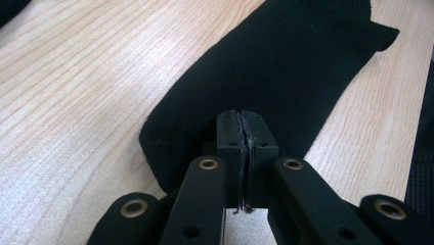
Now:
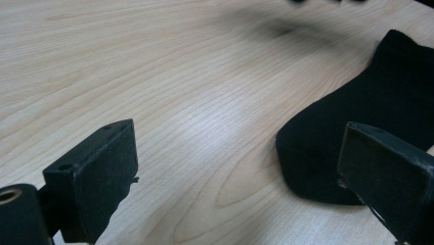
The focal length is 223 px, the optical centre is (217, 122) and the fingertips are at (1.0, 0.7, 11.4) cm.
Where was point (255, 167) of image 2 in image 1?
[121, 173]
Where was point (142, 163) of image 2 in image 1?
out of view
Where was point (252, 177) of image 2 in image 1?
[116, 189]
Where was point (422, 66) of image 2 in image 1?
out of view
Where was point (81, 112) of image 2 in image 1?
out of view
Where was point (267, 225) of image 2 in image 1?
out of view
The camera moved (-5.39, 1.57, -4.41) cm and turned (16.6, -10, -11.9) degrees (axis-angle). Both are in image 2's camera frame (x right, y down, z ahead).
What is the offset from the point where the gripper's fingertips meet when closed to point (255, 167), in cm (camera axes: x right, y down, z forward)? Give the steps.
Match in image 1: (121, 173)
Lens distortion: small
With the camera's turn undone = (121, 173) rotated by (-16.6, 10, 11.9) degrees = (142, 223)
Parallax in x = 142 - 255 = -113 px
Pixels from centre = 142 - 217 = -75 px
Depth = (focal length · move right - pixels from centre · move ahead) / parallax = (223 · (-5.39) - (-75) · (-4.41)) / (-113) = (-1201.97 - 330.75) / (-113) = -1532.72 / (-113) = 13.6 cm
Right of the camera = (x - centre x) · depth / focal length = (255 - 217) · 13.6 / 223 = 2.3 cm
Down from the camera = (y - centre y) · depth / focal length = (167 - 122) · 13.6 / 223 = 2.7 cm
Offset = (right, down, depth) - fingertips = (2.3, 2.7, 13.6) - (1.0, 0.7, 11.4) = (1.3, 2.0, 2.2) cm
Would closing now pinch that exact spot? no
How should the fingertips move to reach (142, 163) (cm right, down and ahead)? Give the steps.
Match in image 1: out of view, so can't triangulate
Depth ≈ 13.1 cm
Right of the camera = (x - centre x) · depth / focal length = (142 - 217) · 13.1 / 223 = -4.4 cm
Down from the camera = (y - centre y) · depth / focal length = (163 - 122) · 13.1 / 223 = 2.4 cm
Offset = (right, down, depth) - fingertips = (-4.4, 2.4, 13.1) - (1.0, 0.7, 11.4) = (-5.4, 1.7, 1.7) cm
Would closing now pinch that exact spot? no
